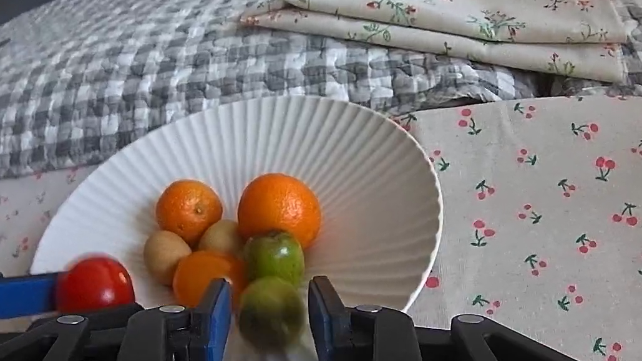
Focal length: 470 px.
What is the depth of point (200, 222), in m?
0.250
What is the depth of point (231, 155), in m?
0.299
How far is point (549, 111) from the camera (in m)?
0.253
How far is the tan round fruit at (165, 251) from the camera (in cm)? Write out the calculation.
Actual span ≈ 2.5 cm
Endpoints: (151, 274), (176, 234)
Span in the image = √((176 − 151)² + (274 − 234)²) = 47 px
Distance = focal length × actual span ÷ span in the image = 470 × 2.5 ÷ 47 = 25.0 cm
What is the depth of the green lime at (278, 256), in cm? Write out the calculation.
Actual span ≈ 2.7 cm
Endpoints: (243, 253), (304, 259)
Span in the image = √((304 − 243)² + (259 − 253)²) = 61 px
Distance = focal length × actual span ÷ span in the image = 470 × 2.7 ÷ 61 = 20.8 cm
